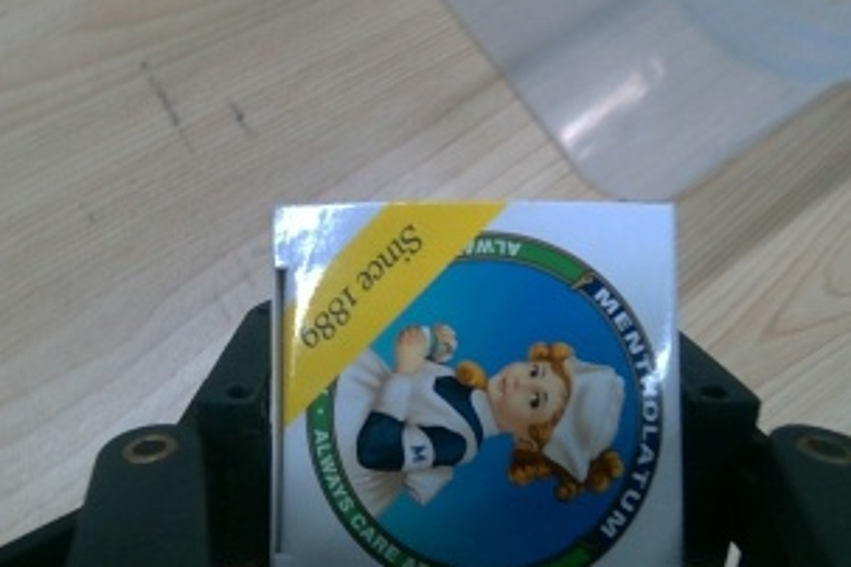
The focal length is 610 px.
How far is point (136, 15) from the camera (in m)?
0.22
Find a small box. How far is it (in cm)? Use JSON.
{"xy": [478, 503], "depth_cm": 6.9}
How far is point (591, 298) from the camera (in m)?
0.07
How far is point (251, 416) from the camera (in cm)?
7.5
